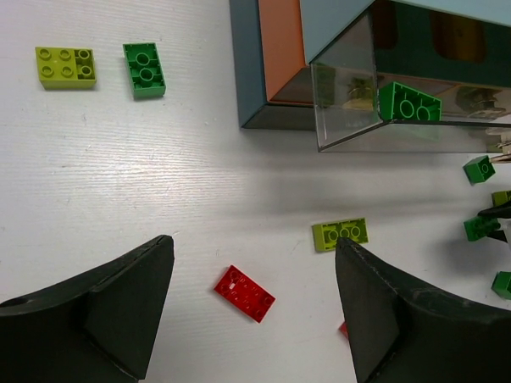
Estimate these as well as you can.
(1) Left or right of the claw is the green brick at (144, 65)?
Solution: Left.
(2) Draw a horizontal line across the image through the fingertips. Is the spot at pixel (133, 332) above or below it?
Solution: Below.
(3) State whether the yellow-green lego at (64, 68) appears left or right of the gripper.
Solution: Left.
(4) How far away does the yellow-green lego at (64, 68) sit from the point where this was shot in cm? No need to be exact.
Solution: 31 cm.
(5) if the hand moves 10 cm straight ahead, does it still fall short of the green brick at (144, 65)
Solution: Yes.
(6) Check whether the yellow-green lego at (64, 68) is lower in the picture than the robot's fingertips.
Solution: No.
